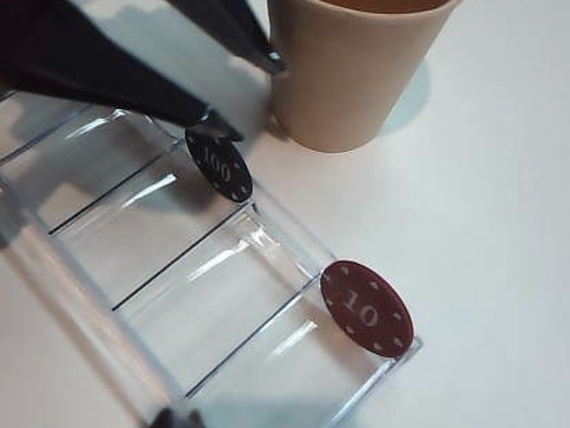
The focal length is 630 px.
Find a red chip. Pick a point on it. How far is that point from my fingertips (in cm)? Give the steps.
Where the fingertips would meet: at (179, 411), depth ≈ 9.6 cm
Red chip: at (366, 307), depth ≈ 21.8 cm
Forward = object depth - fingertip depth = 21.8 - 9.6 = 12.2 cm
Right of the fingertips ≈ 5.3 cm
Down from the fingertips ≈ 1.2 cm
Distance = √(forward² + right² + down²) = √(12.2² + 5.3² + 1.2²) = 13.4 cm
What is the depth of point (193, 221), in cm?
26.0
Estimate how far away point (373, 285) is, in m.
0.210
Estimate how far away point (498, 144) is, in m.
0.286
